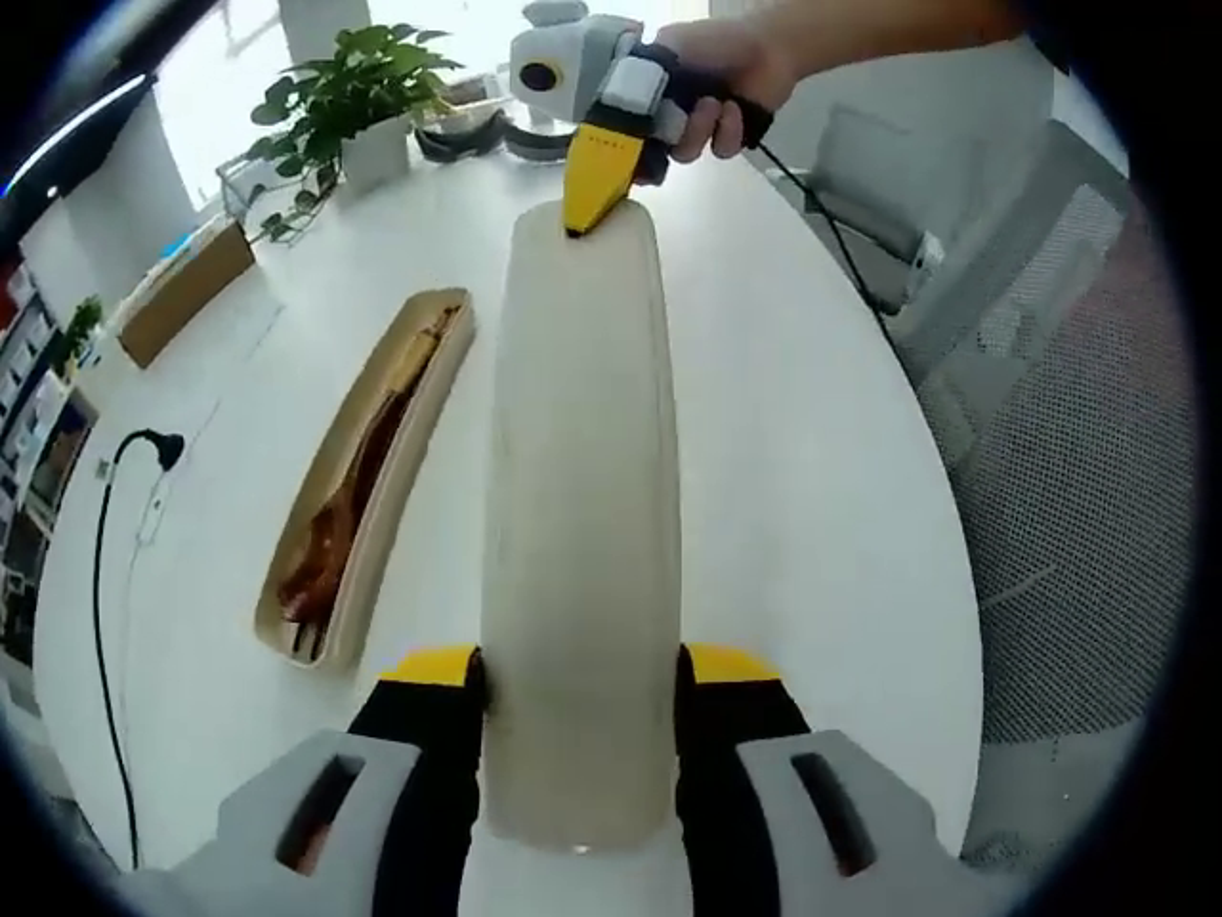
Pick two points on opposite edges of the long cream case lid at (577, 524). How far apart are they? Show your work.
Actual size ~ 5.2 cm
Edges: (485, 522), (678, 528)
Apparent size = sqrt((678 - 485)**2 + (528 - 522)**2) = 193 px
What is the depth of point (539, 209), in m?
0.129
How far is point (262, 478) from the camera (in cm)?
19.6
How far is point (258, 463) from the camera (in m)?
0.203
